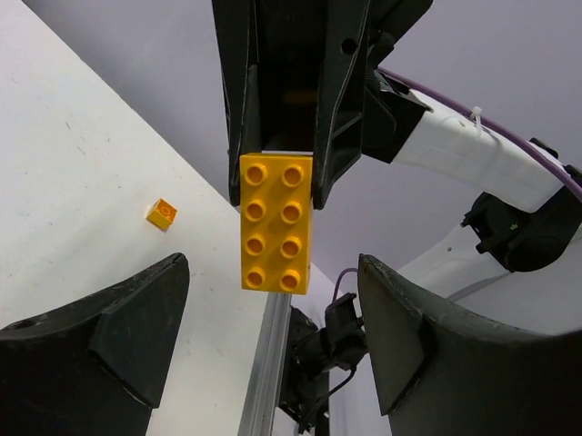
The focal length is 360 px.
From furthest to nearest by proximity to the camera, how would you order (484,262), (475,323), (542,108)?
1. (542,108)
2. (484,262)
3. (475,323)

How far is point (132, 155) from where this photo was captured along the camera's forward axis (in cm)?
56.6

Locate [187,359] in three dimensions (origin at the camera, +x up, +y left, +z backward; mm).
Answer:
(-165, 115, -425)

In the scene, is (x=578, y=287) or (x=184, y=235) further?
(x=578, y=287)

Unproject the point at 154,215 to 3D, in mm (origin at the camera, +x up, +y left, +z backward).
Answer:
(8, 185, -508)

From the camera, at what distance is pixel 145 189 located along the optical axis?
1.785ft

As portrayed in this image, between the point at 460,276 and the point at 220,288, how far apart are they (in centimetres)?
33.6

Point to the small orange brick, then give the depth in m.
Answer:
(162, 213), 0.511 m

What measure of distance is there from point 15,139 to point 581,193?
61.1 cm

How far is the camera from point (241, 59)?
0.179 m

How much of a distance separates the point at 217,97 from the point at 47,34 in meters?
0.287

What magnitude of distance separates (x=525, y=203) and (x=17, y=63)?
664 millimetres

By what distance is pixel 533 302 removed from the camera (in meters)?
0.725

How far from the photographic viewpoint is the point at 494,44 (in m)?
0.571

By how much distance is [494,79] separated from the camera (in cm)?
59.4

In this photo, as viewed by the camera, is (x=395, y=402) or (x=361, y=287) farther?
(x=361, y=287)

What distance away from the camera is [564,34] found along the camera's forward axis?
55.3 centimetres

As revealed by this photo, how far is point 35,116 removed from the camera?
18.01 inches
